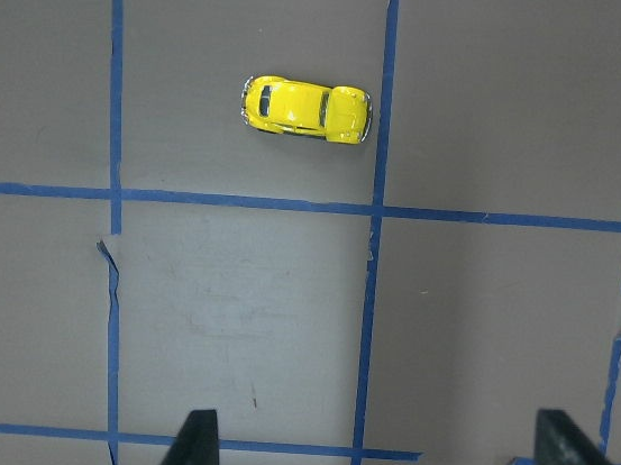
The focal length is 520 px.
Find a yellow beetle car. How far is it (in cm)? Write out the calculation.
Position in the image: (277, 105)
Opposite edges: (242, 100), (371, 118)
Size in the image = √((371 - 242)² + (118 - 100)²) = 130 px
Real size ≈ 11.6 cm
Depth = focal length · real size / size in the image = 520 · 11.6 / 130 = 46.4 cm
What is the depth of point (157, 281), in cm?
49.6
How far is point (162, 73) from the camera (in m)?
0.48
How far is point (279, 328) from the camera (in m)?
0.50
